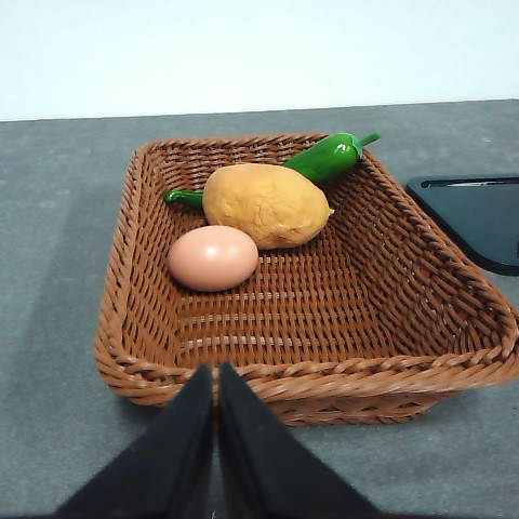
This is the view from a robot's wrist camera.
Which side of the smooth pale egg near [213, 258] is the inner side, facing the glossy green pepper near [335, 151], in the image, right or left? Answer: right
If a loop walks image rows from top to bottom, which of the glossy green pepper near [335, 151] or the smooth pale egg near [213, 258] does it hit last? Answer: the smooth pale egg
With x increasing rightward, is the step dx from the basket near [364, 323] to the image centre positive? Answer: no
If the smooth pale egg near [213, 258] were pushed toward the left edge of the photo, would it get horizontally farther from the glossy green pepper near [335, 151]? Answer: yes
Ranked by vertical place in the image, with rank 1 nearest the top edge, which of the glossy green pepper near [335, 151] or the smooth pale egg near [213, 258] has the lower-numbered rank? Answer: the glossy green pepper
